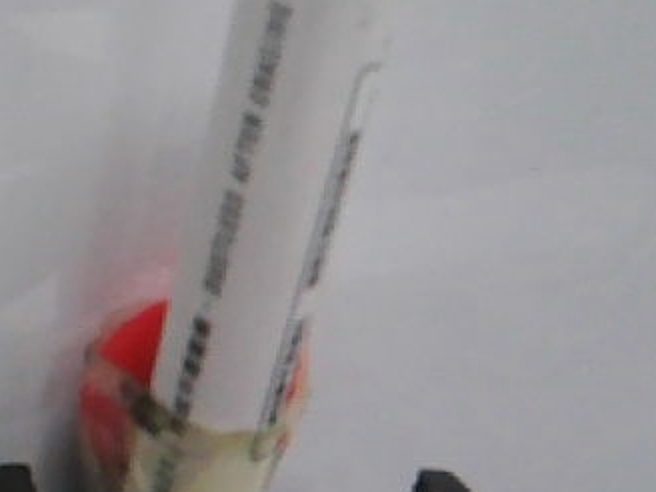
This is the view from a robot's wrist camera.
Q1. How far does the spot at (x=23, y=113) lie from the point of view of this shot?
A1. 4.2 inches.

Q2. distance from camera to the spot at (x=133, y=237)?
A2. 4.7 inches.

Q3. Tell me which of the spot at (x=11, y=341) and the spot at (x=597, y=299) is more distant from the lens.
A3. The spot at (x=597, y=299).

Q4. Depth reading at the spot at (x=227, y=25)?
A4. 4.5 inches.

Q5. Estimate how far from the lens the spot at (x=83, y=53) is.
A5. 4.3 inches.

Q6. Need depth of the spot at (x=125, y=211) from the camera.
A6. 4.7 inches.

